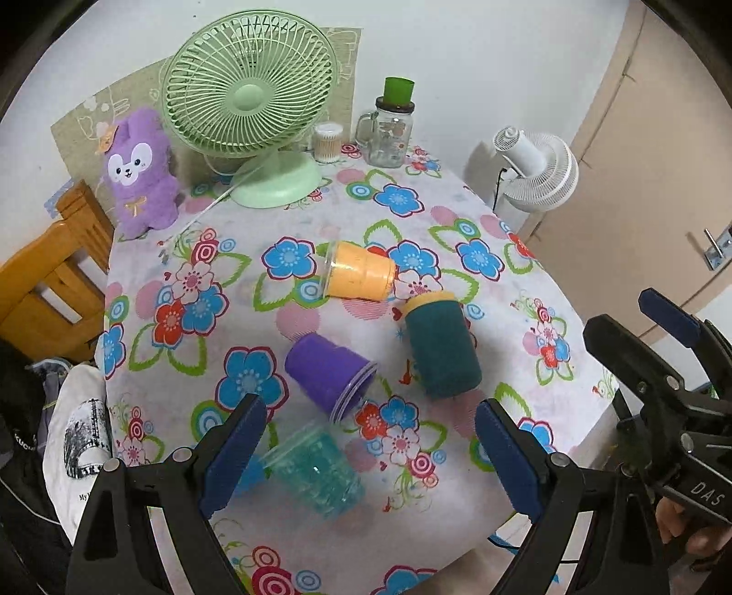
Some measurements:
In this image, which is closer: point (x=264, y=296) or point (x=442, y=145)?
Point (x=264, y=296) is closer to the camera.

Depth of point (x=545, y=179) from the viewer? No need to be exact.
Point (x=545, y=179) sits about 62 centimetres away.

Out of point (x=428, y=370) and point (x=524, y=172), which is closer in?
Point (x=428, y=370), by the look of it.

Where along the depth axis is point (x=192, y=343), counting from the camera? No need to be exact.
30 centimetres from the camera.

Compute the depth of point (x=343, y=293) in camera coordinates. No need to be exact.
Its depth is about 32 centimetres.

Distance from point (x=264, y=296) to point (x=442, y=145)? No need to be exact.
Somewhere around 68 centimetres.

